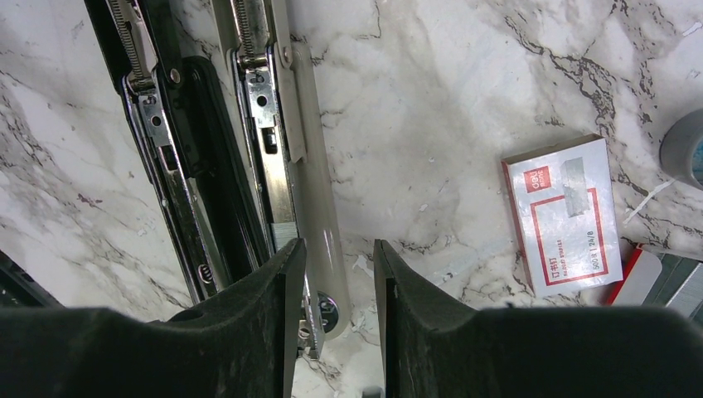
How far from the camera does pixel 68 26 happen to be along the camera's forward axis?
166 millimetres

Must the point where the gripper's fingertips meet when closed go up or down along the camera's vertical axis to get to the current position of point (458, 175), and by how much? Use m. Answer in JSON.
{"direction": "up", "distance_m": 0.031}

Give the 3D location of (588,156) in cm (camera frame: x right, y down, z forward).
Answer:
(9.6, -1.8, 14.6)

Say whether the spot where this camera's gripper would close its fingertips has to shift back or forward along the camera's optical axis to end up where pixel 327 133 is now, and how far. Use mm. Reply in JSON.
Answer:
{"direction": "forward", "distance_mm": 19}

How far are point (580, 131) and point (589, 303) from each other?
8.9 centimetres

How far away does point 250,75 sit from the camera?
13.7cm

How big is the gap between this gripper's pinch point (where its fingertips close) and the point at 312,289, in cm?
2.7

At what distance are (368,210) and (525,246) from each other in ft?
0.24

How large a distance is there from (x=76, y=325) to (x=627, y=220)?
20.1cm

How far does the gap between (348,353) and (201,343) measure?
17.9cm

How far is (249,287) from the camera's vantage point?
0.09m

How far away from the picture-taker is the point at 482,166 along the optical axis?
0.538 feet

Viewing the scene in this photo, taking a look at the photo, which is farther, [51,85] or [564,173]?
[51,85]

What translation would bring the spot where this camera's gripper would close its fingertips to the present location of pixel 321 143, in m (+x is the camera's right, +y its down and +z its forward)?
(-0.010, -0.045, 0.016)

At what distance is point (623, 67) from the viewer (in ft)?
0.47

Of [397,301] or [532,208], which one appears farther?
[532,208]

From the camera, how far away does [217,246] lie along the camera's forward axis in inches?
6.56

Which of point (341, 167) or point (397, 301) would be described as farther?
point (341, 167)

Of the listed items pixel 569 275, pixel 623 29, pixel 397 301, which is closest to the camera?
pixel 397 301

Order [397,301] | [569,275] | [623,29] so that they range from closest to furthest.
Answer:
[397,301], [623,29], [569,275]

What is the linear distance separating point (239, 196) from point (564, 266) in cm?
15.6

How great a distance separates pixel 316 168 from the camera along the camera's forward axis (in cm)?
16.3

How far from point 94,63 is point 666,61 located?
251mm

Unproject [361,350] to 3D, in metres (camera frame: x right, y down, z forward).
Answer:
(0.004, 0.086, 0.208)

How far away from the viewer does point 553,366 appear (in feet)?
0.10

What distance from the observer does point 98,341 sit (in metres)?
0.03

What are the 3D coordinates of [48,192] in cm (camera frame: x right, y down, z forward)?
(-17.1, -0.5, 19.9)
